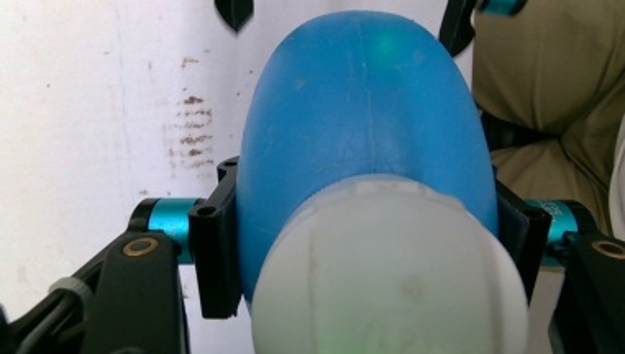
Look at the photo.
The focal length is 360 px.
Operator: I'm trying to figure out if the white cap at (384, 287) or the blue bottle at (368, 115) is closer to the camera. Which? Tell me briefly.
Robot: The white cap.
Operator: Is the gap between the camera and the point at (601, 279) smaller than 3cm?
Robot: No.
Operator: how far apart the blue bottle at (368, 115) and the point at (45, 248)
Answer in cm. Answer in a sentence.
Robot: I'd say 37.8cm.
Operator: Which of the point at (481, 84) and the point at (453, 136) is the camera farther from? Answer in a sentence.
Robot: I think the point at (481, 84).
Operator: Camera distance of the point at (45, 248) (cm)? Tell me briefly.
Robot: Roughly 33.8cm.
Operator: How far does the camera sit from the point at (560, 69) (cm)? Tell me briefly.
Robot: Somewhere near 40.2cm.
